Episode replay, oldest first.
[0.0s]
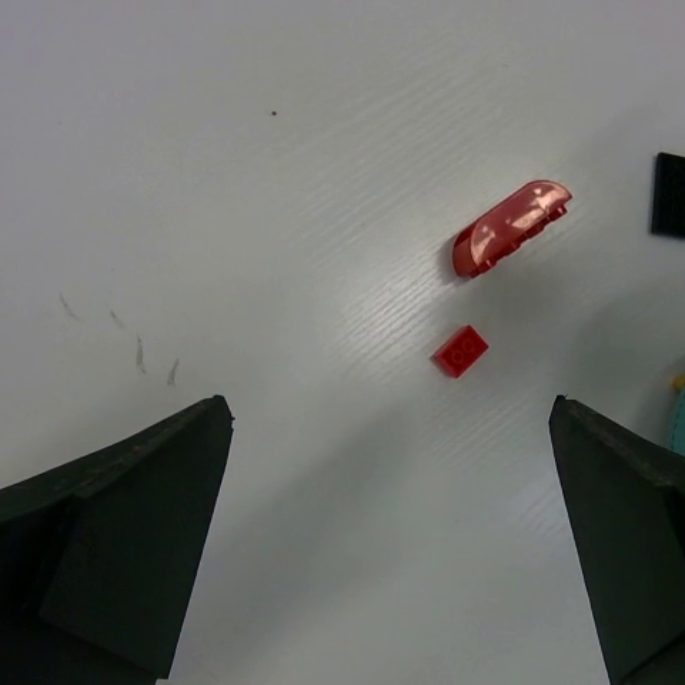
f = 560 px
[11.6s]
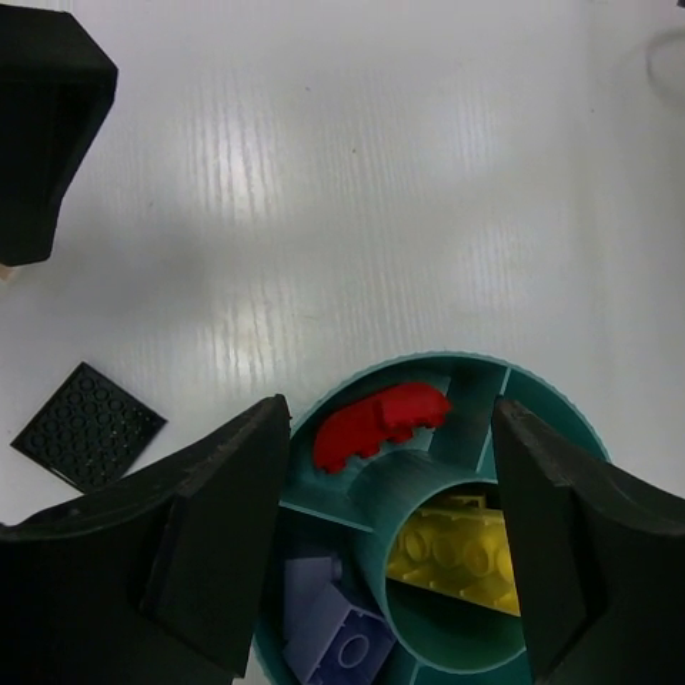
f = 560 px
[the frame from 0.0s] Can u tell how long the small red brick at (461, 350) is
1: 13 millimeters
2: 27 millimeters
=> 2
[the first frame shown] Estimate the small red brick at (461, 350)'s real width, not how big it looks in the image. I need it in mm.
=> 18 millimeters
